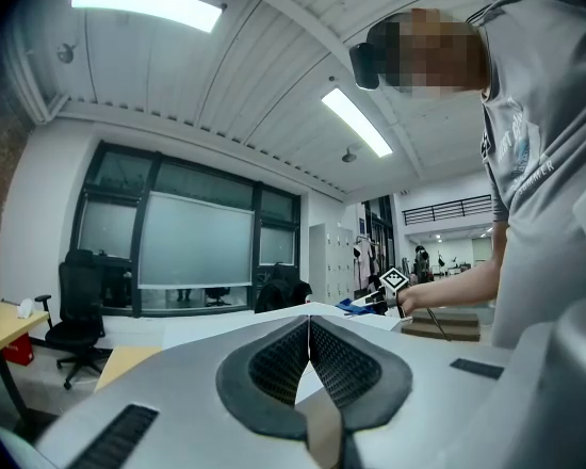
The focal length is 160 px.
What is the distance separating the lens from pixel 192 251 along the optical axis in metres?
2.184

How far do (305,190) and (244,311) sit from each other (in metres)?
2.576

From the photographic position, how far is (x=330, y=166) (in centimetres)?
289.3

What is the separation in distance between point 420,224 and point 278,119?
25.369ft

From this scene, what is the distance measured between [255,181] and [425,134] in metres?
2.955

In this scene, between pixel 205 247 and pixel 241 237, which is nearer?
pixel 205 247

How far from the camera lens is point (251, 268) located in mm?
2669

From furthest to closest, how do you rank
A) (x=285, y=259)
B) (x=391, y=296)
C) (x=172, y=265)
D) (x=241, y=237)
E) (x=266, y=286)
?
1. (x=285, y=259)
2. (x=241, y=237)
3. (x=172, y=265)
4. (x=266, y=286)
5. (x=391, y=296)

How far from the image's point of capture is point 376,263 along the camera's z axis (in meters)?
3.908

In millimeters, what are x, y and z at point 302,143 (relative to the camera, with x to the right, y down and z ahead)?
(122, -1418, 2314)

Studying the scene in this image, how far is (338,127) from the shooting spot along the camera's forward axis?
192.0 centimetres

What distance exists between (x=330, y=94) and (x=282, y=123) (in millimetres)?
964

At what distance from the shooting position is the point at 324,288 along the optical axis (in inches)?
102.90

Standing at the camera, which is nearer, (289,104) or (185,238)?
(289,104)

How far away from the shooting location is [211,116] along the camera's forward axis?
175.5 cm

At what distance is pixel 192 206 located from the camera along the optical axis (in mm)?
2256

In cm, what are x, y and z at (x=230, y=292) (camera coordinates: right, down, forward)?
(-102.4, 93.7, 247.4)

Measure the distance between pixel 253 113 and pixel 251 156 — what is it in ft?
2.530

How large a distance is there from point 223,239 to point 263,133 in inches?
67.52

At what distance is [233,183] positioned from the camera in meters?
2.781

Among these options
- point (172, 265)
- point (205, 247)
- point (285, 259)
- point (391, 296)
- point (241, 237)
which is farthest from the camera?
point (285, 259)

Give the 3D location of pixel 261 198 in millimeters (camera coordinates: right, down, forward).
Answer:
(-589, -666, 2964)

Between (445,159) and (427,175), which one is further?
(427,175)
